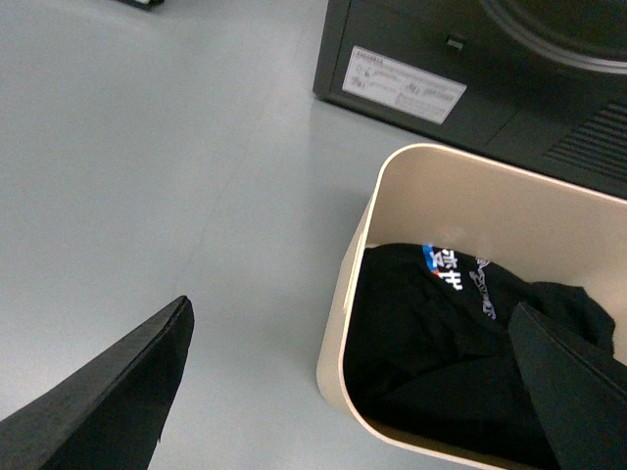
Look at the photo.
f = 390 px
Query: I'm trying to aim at the dark cloth seen at <432, 372> — tell me the sideways and up/down shift. Measure in cm.
Result: I'd say 12.5 centimetres to the right and 28.3 centimetres down.
Query: How far is the dark cloth seen at <432, 372> in front of your fingers, counting only the direction they point? Measure in cm.
Result: 22.8 centimetres along the approach axis.
